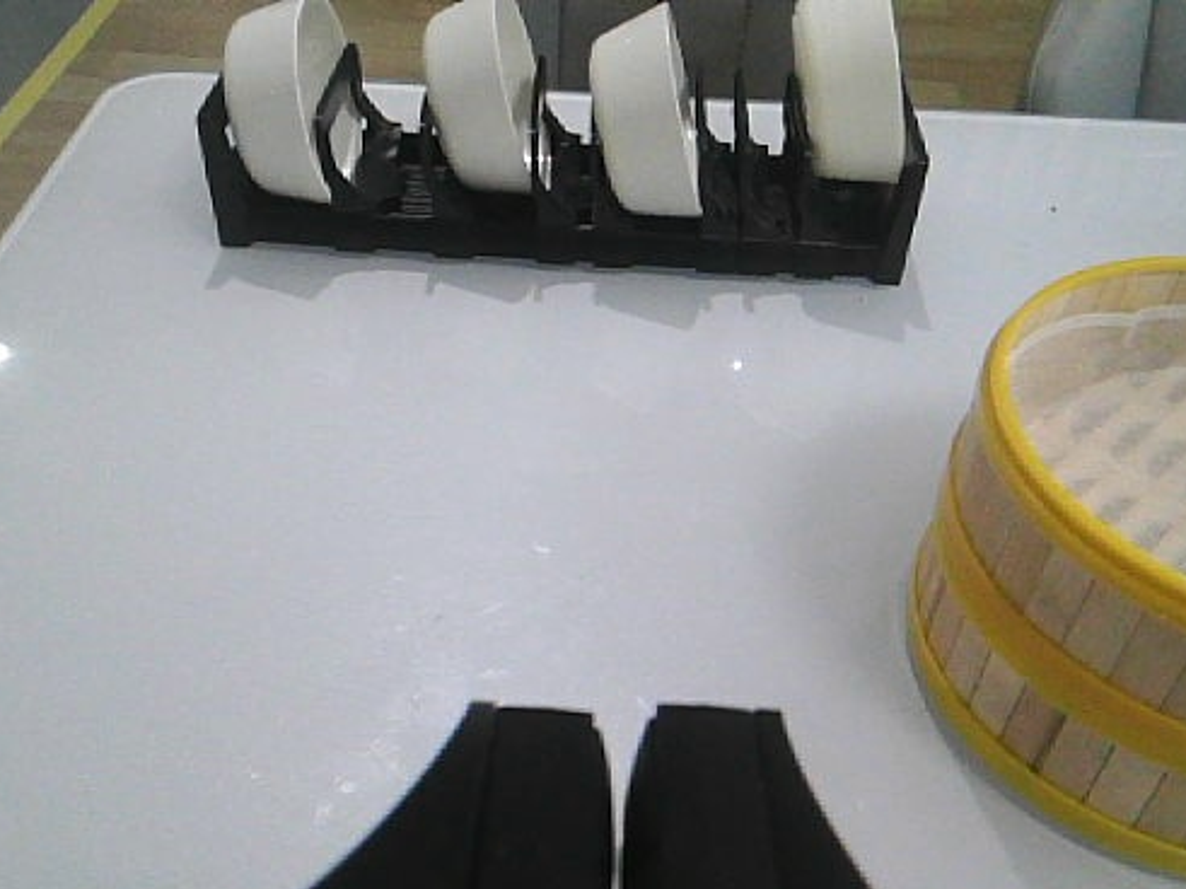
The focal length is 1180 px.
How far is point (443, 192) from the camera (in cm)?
69.4
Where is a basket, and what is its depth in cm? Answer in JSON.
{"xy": [1153, 602], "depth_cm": 36.5}
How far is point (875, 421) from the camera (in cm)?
61.2
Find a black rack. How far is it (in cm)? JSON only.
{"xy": [776, 218], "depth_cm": 70.2}
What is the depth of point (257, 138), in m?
0.652
